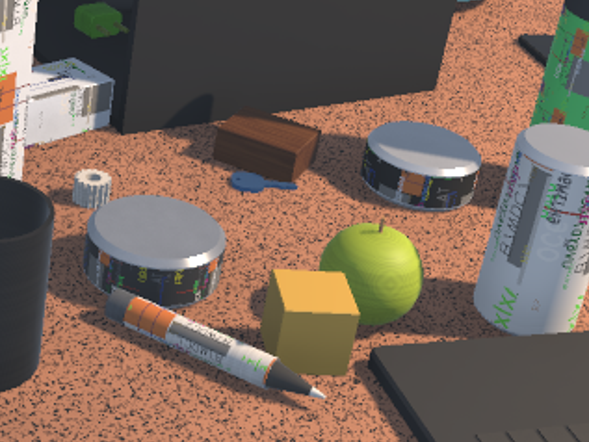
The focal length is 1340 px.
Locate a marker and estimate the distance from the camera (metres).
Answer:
(205, 344), 0.750 metres

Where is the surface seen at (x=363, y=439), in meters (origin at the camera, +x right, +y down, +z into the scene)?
(0.037, 0.117, 0.724)

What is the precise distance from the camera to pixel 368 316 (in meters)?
0.799

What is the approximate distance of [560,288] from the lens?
82.0 centimetres

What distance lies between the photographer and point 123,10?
118.4 cm

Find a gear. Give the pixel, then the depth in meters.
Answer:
[91,188], 0.882 meters

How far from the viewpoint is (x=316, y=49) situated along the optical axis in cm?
106.7

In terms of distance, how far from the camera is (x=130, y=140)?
0.988m

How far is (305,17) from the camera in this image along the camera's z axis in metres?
1.043

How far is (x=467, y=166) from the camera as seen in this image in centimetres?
96.5

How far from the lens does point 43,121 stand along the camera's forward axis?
37.30 inches
